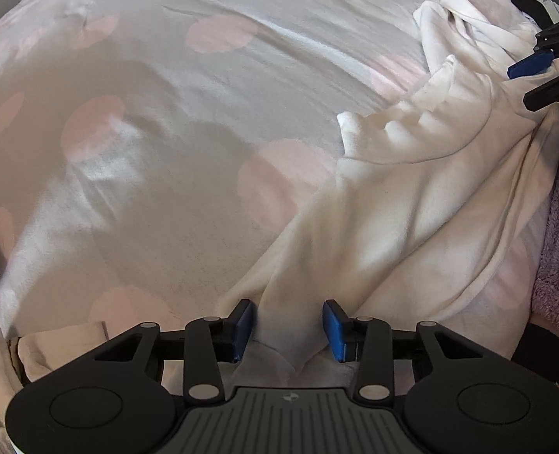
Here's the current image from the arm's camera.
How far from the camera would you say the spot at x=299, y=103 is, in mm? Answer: roughly 209 millimetres
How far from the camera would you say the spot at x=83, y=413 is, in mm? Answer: roughly 42 millimetres
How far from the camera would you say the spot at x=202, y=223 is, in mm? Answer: roughly 185 millimetres
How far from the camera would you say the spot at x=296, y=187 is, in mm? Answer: roughly 191 millimetres
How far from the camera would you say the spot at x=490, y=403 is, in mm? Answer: roughly 43 millimetres
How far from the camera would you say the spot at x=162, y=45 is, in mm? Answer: roughly 232 millimetres
